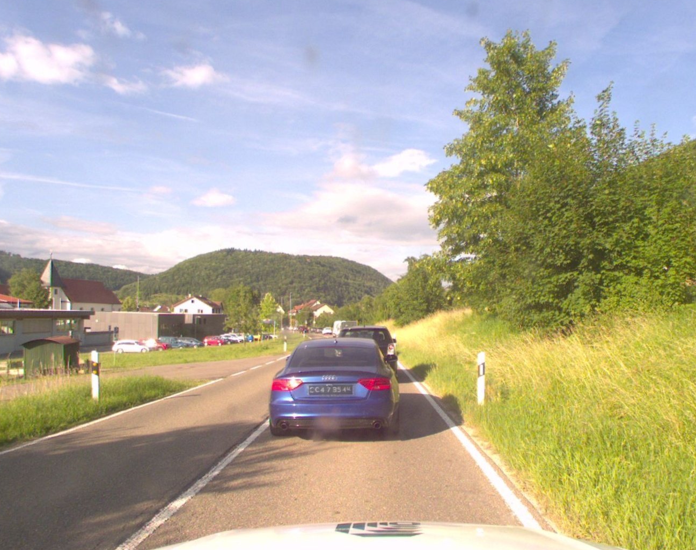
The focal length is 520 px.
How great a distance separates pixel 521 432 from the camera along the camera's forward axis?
6.38m

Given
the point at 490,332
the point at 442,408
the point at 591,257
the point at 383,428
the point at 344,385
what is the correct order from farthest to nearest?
the point at 490,332 → the point at 591,257 → the point at 442,408 → the point at 383,428 → the point at 344,385

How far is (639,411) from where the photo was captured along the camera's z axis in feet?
19.9

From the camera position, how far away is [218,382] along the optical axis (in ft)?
48.9

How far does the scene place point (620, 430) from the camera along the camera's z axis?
20.8ft

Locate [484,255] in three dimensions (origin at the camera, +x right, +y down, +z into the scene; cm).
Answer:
(629, -83, 2353)

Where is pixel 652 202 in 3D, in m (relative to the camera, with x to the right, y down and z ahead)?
(9.89, -2.31, 16.69)

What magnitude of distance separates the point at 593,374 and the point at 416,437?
3.47 meters

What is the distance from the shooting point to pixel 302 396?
6.62 m

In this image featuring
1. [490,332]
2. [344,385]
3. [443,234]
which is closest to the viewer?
[344,385]

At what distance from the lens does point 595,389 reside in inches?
270

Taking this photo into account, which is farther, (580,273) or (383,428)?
(580,273)

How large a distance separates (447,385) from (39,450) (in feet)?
26.5

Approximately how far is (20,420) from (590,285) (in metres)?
15.3

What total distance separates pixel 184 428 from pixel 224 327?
52.2 meters

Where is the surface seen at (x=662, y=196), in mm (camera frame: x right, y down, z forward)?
(9450, -2312, 15441)

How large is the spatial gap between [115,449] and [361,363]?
3.27 m

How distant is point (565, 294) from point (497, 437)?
41.3 feet

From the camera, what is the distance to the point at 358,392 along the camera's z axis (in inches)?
259

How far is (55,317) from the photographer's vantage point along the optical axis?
68.5 metres

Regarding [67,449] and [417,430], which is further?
[417,430]

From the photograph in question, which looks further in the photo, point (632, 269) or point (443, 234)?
point (443, 234)

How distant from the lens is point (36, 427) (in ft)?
25.5
